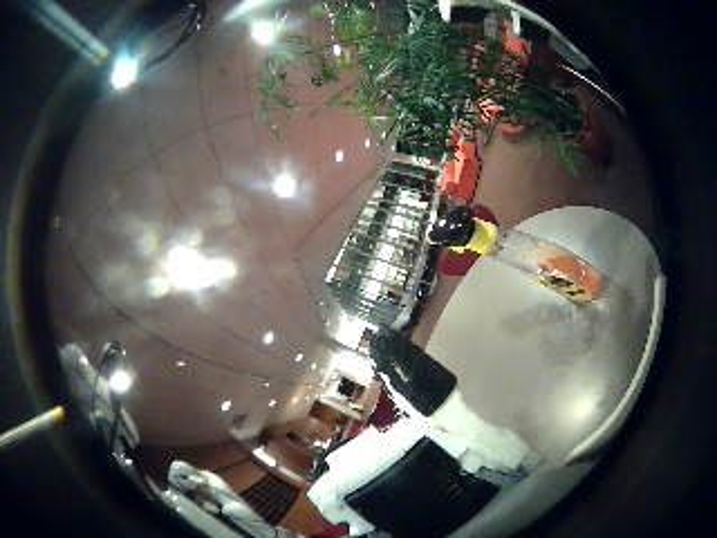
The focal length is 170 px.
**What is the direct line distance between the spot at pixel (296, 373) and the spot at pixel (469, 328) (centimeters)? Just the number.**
548.0

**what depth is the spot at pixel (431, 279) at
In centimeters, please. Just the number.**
463.8

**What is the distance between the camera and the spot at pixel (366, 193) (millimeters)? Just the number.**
5301

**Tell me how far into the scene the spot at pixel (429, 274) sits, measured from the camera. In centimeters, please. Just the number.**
466.3

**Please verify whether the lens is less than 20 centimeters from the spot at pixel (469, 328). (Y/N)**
N

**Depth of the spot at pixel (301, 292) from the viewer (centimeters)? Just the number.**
379.5

